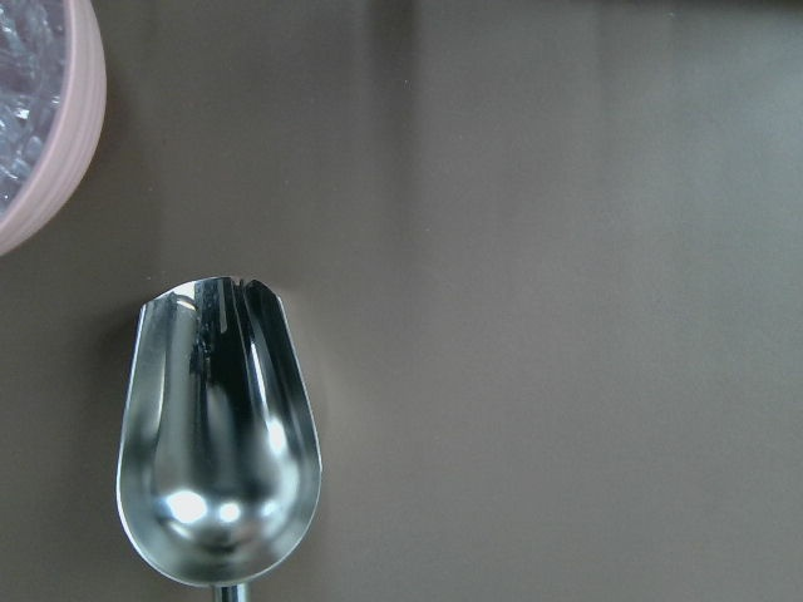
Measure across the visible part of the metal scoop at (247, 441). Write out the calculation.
Actual span: about 9.4 cm
Edges: (122, 428), (318, 449)
Span in pixels = sqrt((318 - 122)^2 + (449 - 428)^2) = 197 px
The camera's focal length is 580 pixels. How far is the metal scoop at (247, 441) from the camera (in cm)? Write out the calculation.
Distance = focal length * actual span / span in pixels = 580 * 9.4 / 197 = 27.7 cm
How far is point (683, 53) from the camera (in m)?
0.312
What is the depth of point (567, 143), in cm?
31.2
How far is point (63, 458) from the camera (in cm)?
31.0
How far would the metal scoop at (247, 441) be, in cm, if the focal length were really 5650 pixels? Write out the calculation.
Distance = focal length * actual span / span in pixels = 5650 * 9.4 / 197 = 269.6 cm
